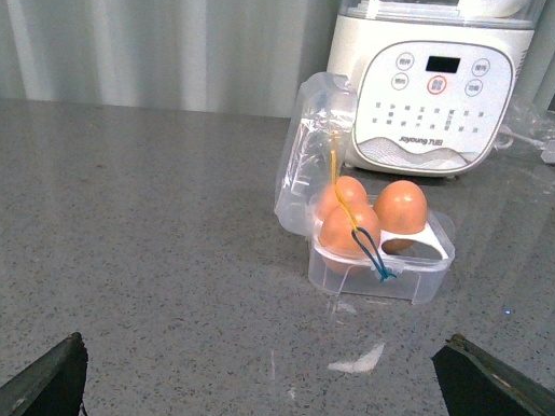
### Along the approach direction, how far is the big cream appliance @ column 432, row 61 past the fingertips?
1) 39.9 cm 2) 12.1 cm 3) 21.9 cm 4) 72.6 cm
1

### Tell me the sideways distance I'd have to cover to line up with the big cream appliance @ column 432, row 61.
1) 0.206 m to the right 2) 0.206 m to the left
1

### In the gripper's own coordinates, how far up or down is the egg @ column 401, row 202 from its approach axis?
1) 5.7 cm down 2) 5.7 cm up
1

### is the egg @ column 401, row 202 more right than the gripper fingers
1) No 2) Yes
2

